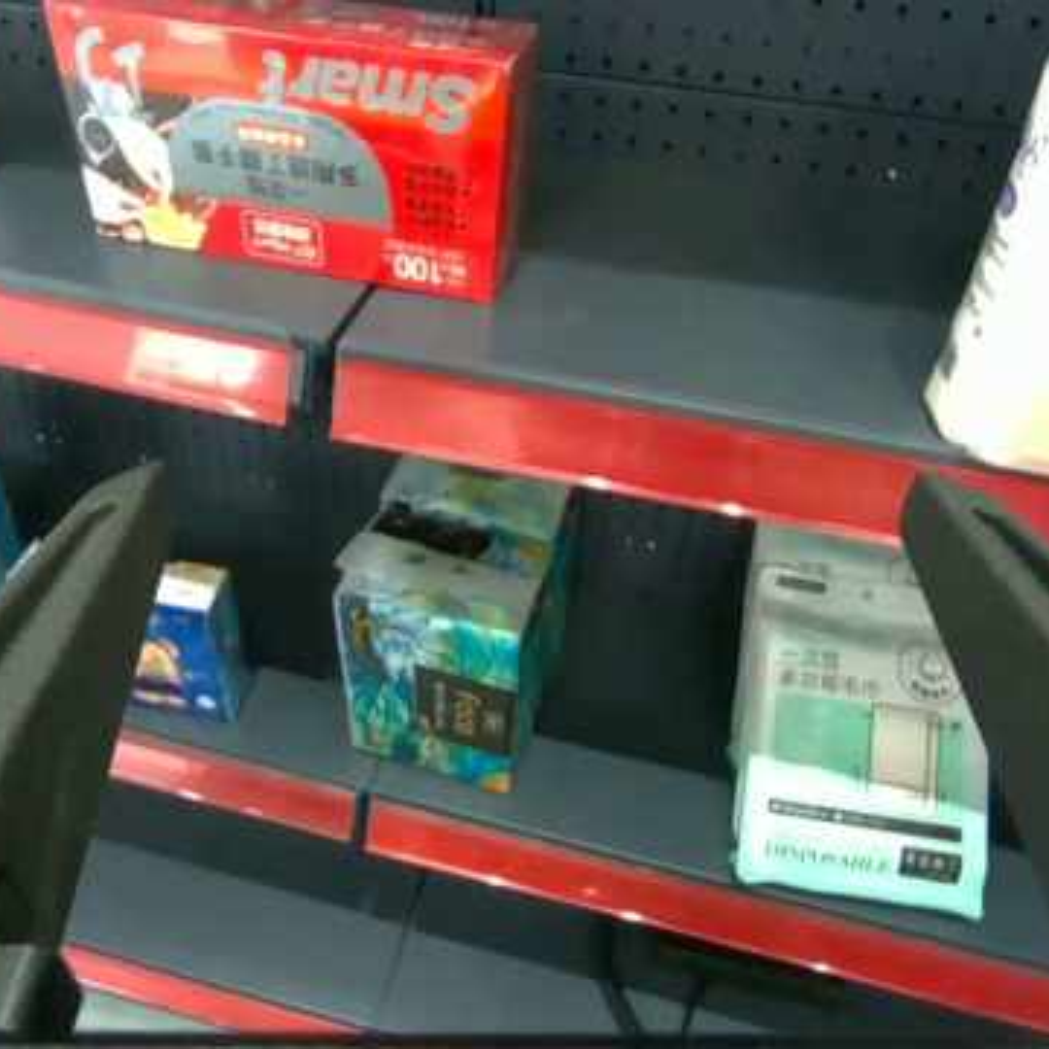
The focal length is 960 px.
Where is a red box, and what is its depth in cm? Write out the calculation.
Location: (301, 129)
Edges: (73, 114), (519, 164)
Span in pixels = √((519 − 73)² + (164 − 114)²) = 449 px
Real span ≈ 22.7 cm
Depth = focal length × real span ÷ span in pixels = 960 × 22.7 ÷ 449 = 48.5 cm
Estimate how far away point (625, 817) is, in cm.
70.0
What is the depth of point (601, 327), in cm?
48.1
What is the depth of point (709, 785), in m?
0.73
